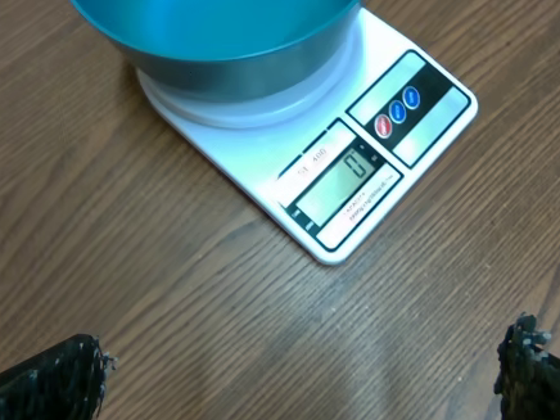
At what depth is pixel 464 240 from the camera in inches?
9.96

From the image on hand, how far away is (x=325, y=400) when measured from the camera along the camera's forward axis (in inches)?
9.07

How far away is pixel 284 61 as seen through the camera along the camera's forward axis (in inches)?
7.77

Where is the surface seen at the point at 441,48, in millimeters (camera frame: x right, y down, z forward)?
(119, -119, 300)

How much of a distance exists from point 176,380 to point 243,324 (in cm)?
4.8

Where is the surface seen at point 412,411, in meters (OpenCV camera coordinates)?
(0.074, 0.112, 0.225)

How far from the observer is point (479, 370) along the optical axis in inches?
9.00

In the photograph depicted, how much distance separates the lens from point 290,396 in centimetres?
23.2

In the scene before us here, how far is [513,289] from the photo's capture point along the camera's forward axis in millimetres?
241

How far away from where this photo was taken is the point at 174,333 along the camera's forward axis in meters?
0.25

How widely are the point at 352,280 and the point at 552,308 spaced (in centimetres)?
12.0

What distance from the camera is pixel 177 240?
267 mm

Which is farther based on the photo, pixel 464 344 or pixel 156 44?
pixel 156 44

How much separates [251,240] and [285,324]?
0.06m

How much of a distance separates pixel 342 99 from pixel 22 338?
0.24m

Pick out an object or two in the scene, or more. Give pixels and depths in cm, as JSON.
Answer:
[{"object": "bowl", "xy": [215, 26], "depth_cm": 27.0}, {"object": "scale", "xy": [357, 172], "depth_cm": 25.3}]

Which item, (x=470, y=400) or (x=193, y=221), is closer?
(x=470, y=400)

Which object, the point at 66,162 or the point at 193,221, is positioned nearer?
the point at 193,221
